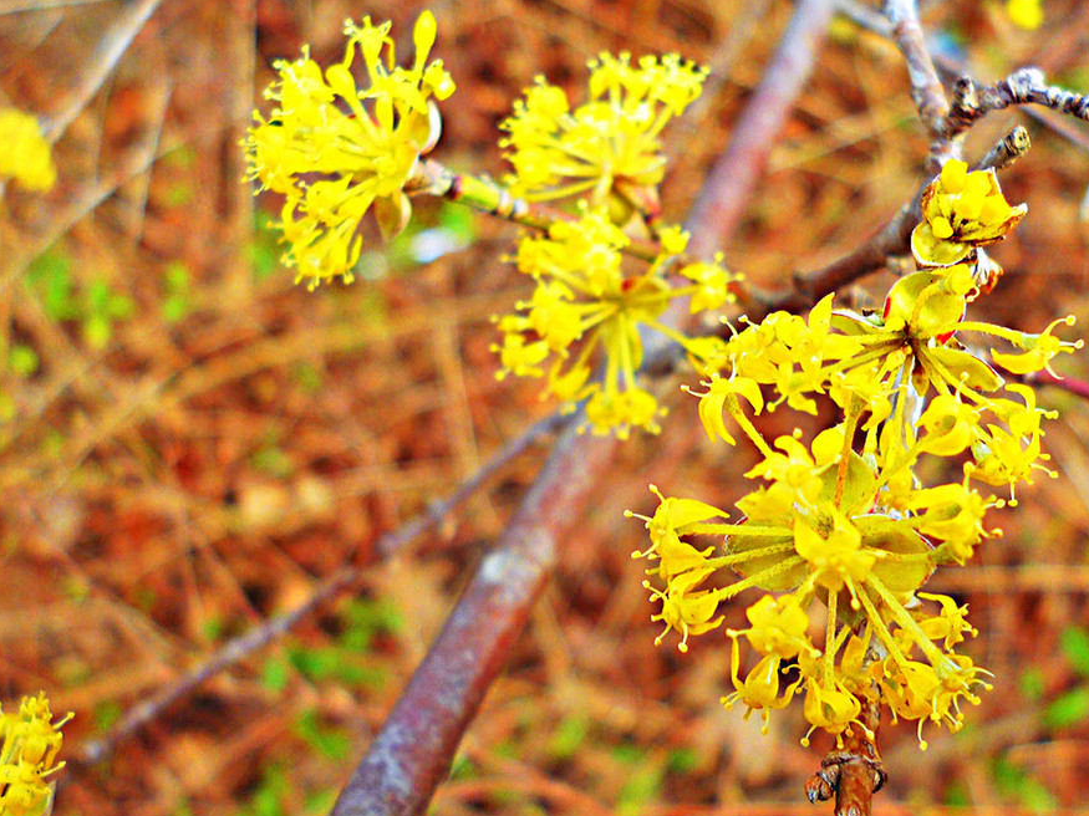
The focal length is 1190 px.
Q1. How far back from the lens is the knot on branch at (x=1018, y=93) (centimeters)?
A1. 8.5 centimeters

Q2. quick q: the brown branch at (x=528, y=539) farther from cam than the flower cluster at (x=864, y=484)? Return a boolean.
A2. True

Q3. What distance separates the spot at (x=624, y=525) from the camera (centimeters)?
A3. 21.5 centimeters

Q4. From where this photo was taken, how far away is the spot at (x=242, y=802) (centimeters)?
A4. 19.9 centimeters

